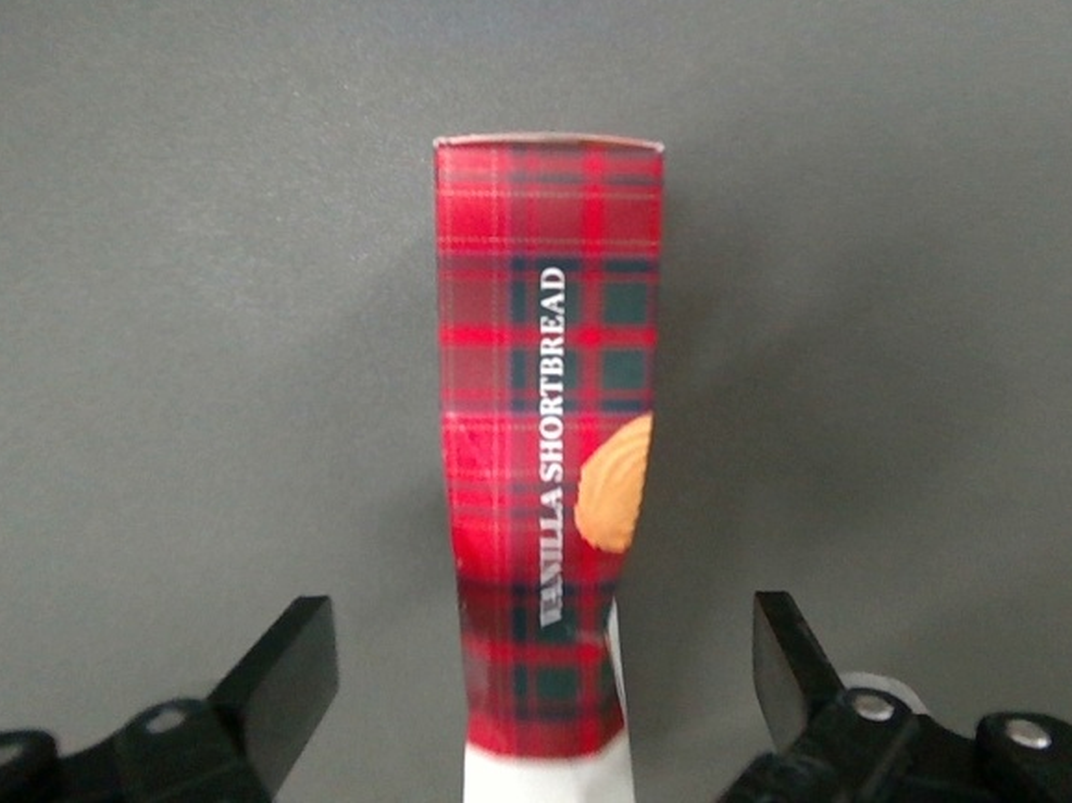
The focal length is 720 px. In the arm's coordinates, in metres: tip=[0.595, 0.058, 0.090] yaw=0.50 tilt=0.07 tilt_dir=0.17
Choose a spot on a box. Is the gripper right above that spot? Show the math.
Box: pixel (545, 452)
Where the gripper would land: (538, 598)
Gap right in the picture: about 0.002 m
Gap up in the picture: about 0.040 m
Picture right, in the arm's axes = (cos(yaw), sin(yaw)) = (cos(0.50), sin(0.50)) = (0.878, 0.479)
Picture up, in the arm's axes = (-sin(yaw), cos(yaw)) = (-0.479, 0.878)
Move = gap right * picture right + gap up * picture up = 0.002 * (0.878, 0.479) + 0.040 * (-0.479, 0.878) = (-0.017, 0.036) m
New position = tip + move = (0.595, 0.058) + (-0.017, 0.036) = (0.578, 0.094) m
Length of the move = sqrt((-0.017)^2 + 0.036^2) = 0.040 m
Lined up (within 0.02 m)? 0.040 >= 0.02, so no
